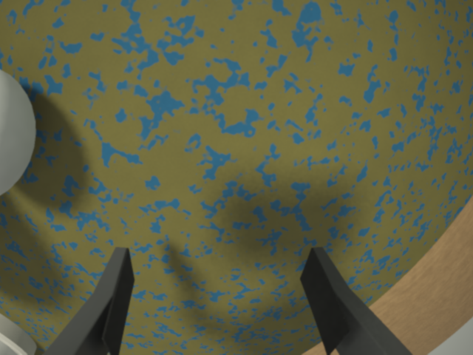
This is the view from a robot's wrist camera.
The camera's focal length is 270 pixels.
Input: Side offset from my fingertips to pixel (307, 102)? Report lengths in inches.
Output: Should be 1.3 inches right.
Input: how far to pixel (52, 283) from the fingertips
Report lengths in inches.
Output: Looks like 4.6 inches.
Input: how much left or right till im lined up with pixel (156, 138)
Report lengths in inches.
Output: Around 0.9 inches left.
